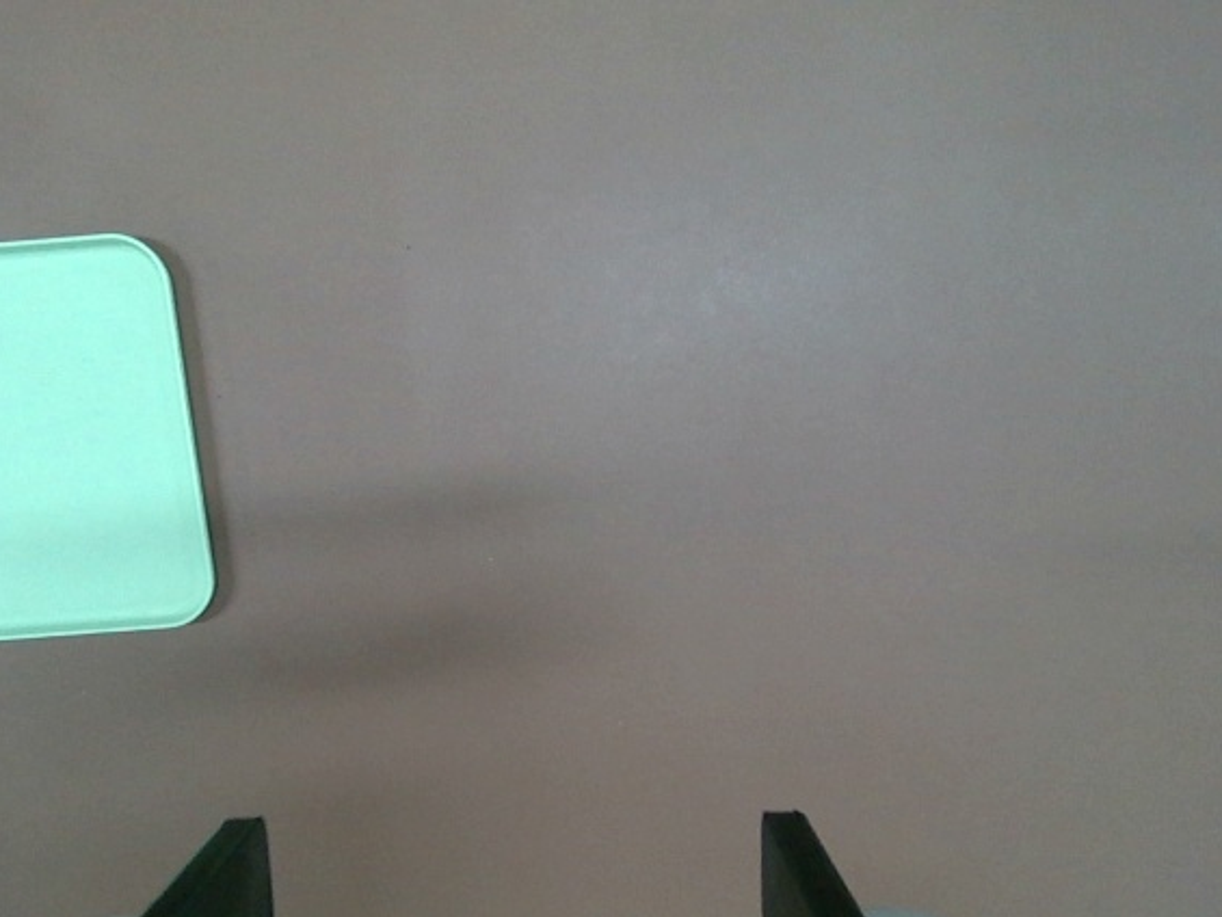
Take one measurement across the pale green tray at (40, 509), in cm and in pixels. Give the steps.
Physical size ≈ 26.7 cm
Edges: (17, 243), (46, 633)
Size in the image = sqrt((46 - 17)^2 + (633 - 243)^2) = 391 px
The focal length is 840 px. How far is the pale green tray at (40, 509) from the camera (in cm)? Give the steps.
Distance from the camera = focal length * physical size / size in the image = 840 * 26.7 / 391 = 57.4 cm
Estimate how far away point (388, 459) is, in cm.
57.1
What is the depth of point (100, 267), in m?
0.546
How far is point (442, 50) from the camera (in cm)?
52.5
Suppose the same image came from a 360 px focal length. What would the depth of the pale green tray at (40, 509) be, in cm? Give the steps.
Distance from the camera = focal length * physical size / size in the image = 360 * 26.7 / 391 = 24.6 cm
